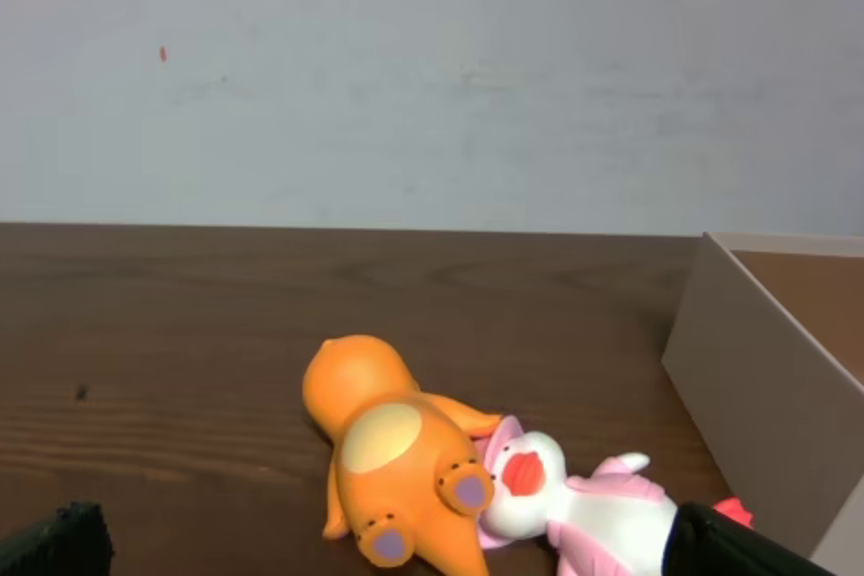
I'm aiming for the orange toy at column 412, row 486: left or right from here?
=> right
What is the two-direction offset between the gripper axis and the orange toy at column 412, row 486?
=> 1.4 cm to the right, 9.5 cm down
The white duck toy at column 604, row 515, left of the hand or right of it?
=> right
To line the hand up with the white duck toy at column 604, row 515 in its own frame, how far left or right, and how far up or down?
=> 9.9 cm to the right, 11.5 cm down
